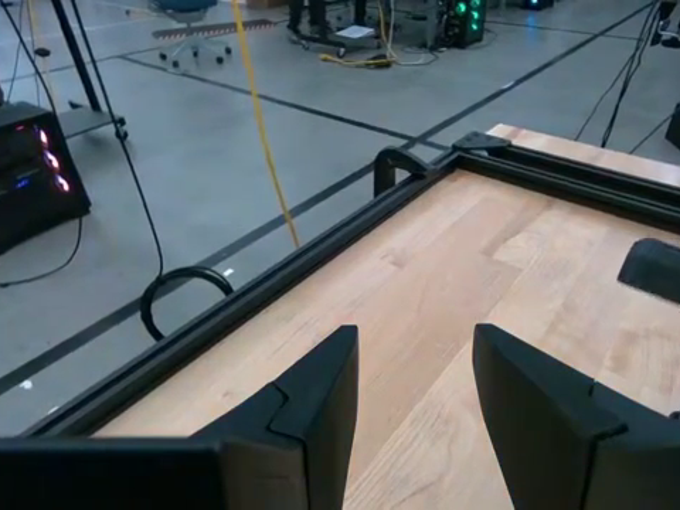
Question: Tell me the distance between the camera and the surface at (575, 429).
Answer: approx. 0.06 m

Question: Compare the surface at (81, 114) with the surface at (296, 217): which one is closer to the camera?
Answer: the surface at (296, 217)

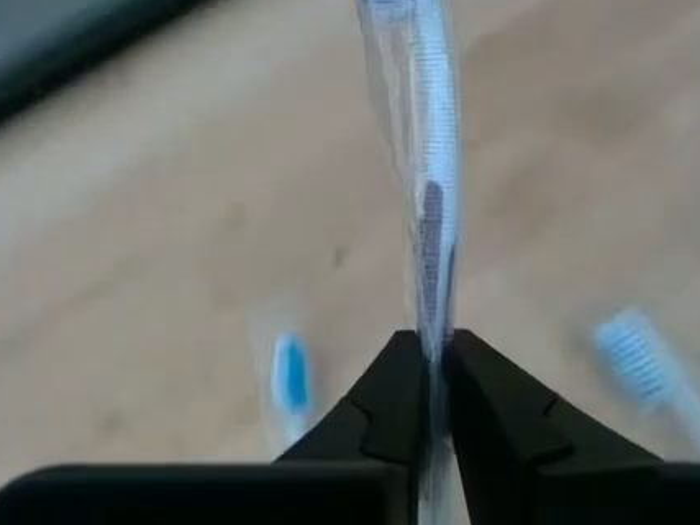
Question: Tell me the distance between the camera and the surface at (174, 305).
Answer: approx. 0.23 m

